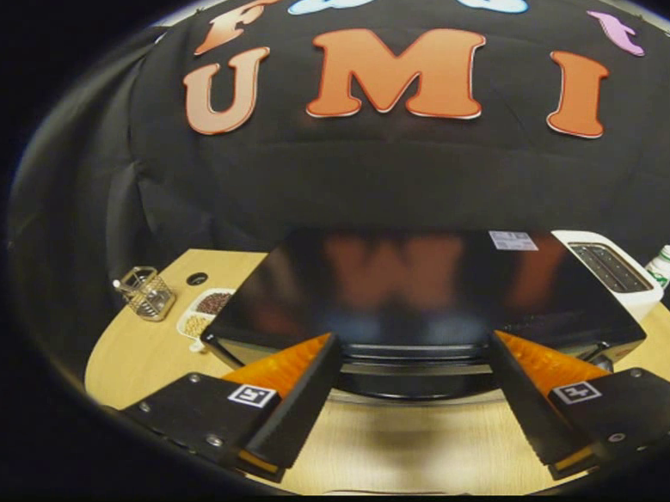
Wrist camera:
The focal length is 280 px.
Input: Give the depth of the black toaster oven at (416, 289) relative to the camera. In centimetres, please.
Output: 20.5 centimeters
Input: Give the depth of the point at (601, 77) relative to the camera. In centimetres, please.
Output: 25.1 centimeters
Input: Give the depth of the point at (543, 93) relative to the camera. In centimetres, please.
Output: 33.5 centimeters
